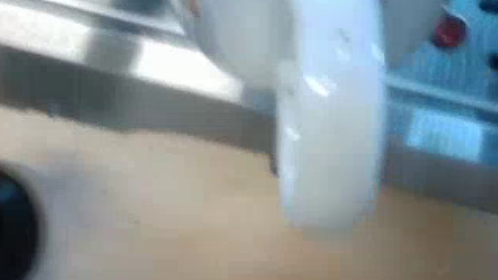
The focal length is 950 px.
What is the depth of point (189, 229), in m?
0.306
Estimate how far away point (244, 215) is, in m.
0.307
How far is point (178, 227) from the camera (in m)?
0.306
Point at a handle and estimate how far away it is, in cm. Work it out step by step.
Position in the image: (331, 88)
Edge pixels: (278, 100), (384, 100)
Span in pixels = 384 - 278 = 106 px
True span ≈ 2.1 cm
Depth = focal length · true span / span in pixels = 950 · 2.1 / 106 = 18.8 cm
